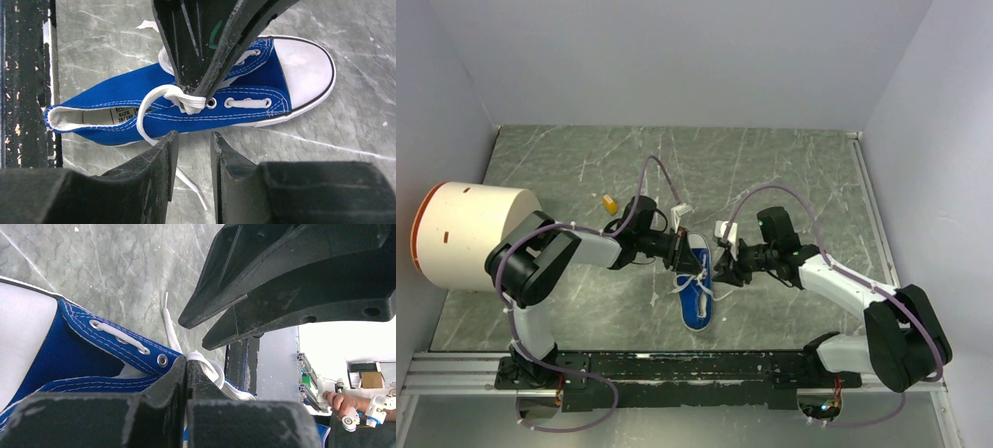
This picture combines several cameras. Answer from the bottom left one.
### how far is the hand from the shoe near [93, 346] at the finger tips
6 cm.

